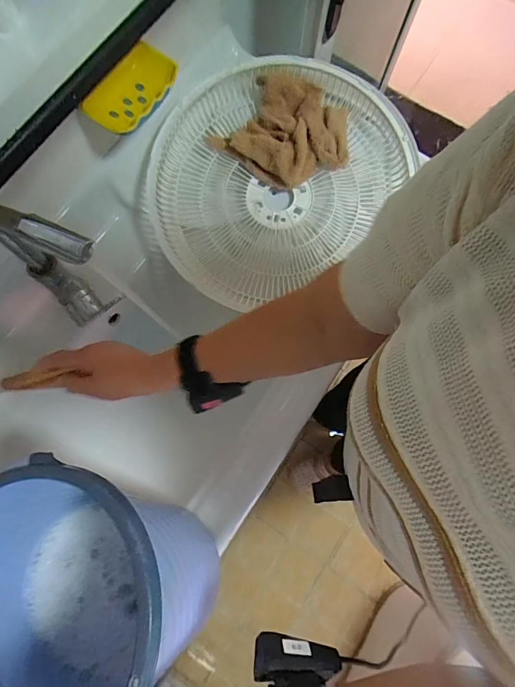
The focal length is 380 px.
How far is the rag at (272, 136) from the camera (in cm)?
57.3
